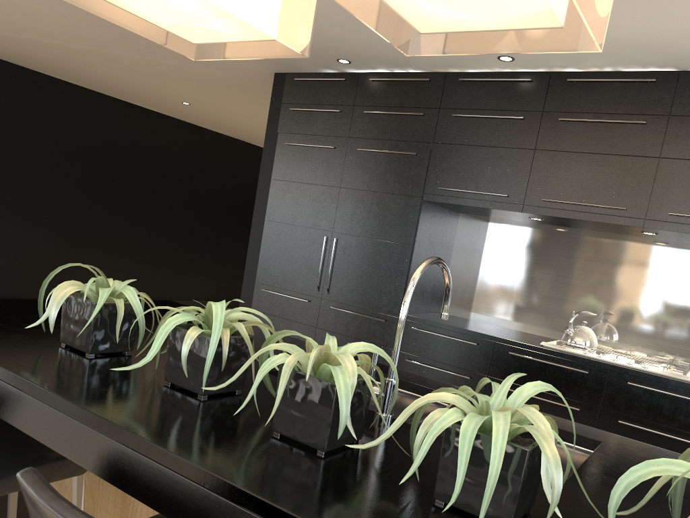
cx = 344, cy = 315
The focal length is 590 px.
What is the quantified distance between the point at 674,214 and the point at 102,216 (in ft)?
22.0

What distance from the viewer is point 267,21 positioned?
174 centimetres

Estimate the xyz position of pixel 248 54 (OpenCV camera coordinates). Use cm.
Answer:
(-33, -90, 206)

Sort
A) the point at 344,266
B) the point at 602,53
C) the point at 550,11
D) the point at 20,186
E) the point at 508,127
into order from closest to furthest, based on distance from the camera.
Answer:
the point at 550,11
the point at 602,53
the point at 508,127
the point at 344,266
the point at 20,186

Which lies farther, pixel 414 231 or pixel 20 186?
pixel 20 186

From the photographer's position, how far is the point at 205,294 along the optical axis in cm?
954

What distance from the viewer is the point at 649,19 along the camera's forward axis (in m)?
2.78

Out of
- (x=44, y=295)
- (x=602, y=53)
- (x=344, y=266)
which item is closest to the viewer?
(x=602, y=53)

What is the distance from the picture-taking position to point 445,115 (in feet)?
13.4

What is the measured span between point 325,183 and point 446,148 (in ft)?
3.37

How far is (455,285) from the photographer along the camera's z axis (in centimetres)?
480

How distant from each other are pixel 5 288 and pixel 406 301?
6.84 metres

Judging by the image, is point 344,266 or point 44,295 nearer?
point 344,266

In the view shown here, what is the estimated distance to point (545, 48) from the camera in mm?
1511

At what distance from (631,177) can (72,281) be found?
312 centimetres

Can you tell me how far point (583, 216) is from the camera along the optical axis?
11.8 ft

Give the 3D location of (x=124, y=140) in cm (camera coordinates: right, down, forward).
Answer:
(-288, -229, 778)

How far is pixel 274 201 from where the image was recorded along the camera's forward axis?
16.2ft

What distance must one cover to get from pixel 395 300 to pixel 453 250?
2.69ft

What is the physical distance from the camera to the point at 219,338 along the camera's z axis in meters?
1.33

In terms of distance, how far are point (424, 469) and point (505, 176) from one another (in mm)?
3060

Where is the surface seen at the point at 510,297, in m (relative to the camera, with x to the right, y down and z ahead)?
(1.27, -0.14, 4.55)
